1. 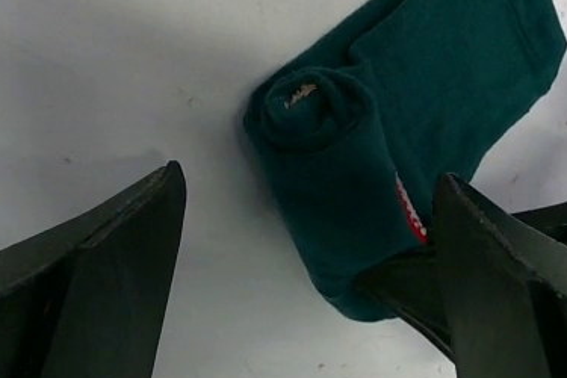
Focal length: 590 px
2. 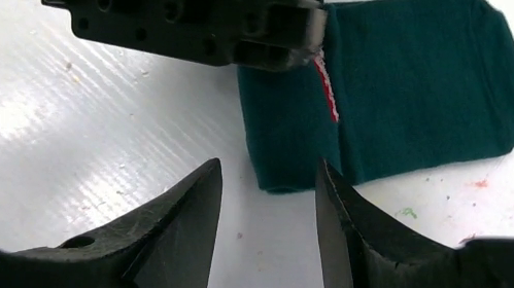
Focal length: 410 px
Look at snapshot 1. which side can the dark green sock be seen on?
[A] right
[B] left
A
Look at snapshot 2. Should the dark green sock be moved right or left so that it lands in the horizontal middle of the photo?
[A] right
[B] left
B
